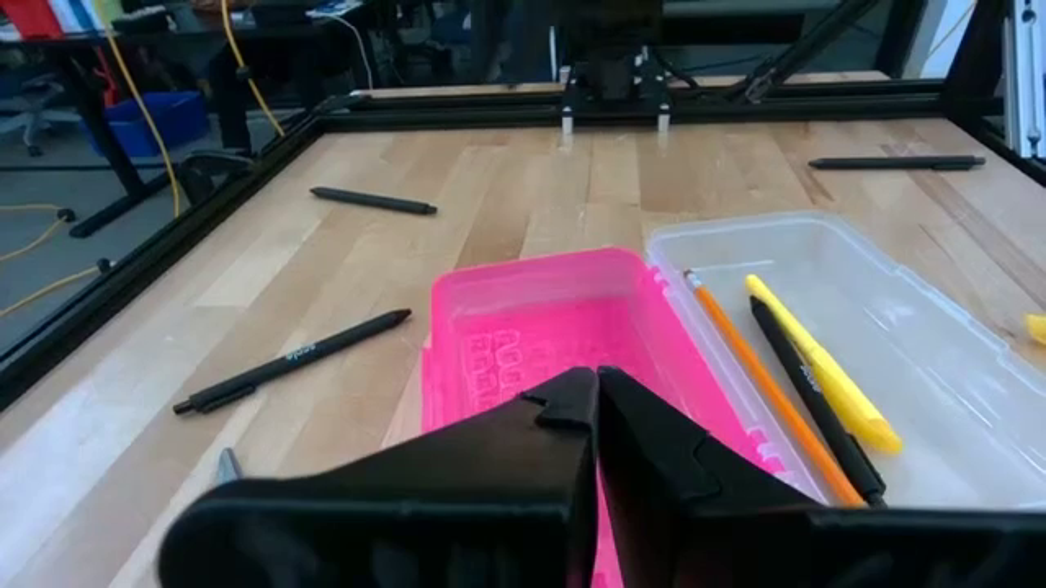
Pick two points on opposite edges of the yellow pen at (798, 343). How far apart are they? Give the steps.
Physical span ~ 12.7 cm
Endpoints: (745, 282), (892, 453)
Span in the image = sqrt((892 - 745)**2 + (453 - 282)**2) = 225 px
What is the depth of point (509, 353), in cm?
31.6
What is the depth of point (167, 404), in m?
0.306
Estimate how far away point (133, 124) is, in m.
2.596
